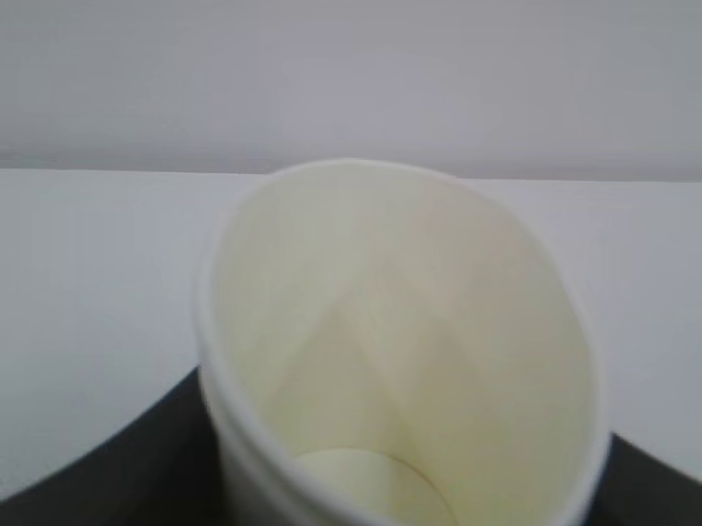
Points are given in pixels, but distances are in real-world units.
need distance point (328, 434) to point (145, 252)
A rough figure will do. roughly 13 cm
need distance point (278, 103) to point (191, 220)
A rough figure will do. roughly 10 cm
need distance point (20, 380) to point (645, 190)
A rough figure will do. roughly 33 cm
Depth order question: does point (20, 380) come after point (145, 252) going away from the camera? Reply YES or NO. NO
I need to know: is point (191, 220) over 60 cm from the camera? Reply YES or NO. NO
closer to camera: point (117, 214) or point (645, 190)? point (117, 214)
